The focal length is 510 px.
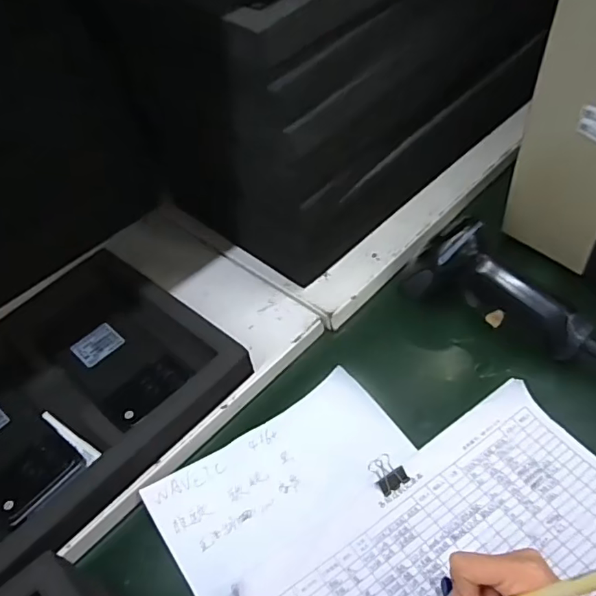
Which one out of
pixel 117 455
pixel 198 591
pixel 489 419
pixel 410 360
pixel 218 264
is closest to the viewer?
pixel 198 591

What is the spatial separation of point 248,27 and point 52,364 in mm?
314

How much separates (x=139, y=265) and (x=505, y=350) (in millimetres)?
395

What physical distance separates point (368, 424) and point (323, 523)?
0.094 meters

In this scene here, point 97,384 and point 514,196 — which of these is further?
point 514,196

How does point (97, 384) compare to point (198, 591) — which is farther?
point (97, 384)

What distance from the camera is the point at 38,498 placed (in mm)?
364

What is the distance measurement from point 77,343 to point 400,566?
0.346 metres

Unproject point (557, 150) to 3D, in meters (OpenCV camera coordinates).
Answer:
(0.207, -0.109, 0.445)

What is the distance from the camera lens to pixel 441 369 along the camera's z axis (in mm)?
468

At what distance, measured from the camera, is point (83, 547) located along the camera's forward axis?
36.2 centimetres

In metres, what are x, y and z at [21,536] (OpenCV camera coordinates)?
(-0.199, 0.171, 0.337)

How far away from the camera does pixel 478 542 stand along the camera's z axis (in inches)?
13.84

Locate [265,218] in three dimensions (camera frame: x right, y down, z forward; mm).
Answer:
(-29, -63, 485)

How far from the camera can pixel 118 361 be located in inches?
18.13

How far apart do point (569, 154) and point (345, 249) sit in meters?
0.205

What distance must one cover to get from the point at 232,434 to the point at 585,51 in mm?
382

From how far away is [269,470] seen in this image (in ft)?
1.331

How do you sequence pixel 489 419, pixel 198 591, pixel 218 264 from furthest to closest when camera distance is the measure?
1. pixel 218 264
2. pixel 489 419
3. pixel 198 591

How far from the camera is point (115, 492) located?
0.375 metres

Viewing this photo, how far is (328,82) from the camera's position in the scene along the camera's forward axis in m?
0.425

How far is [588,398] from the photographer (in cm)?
44.4
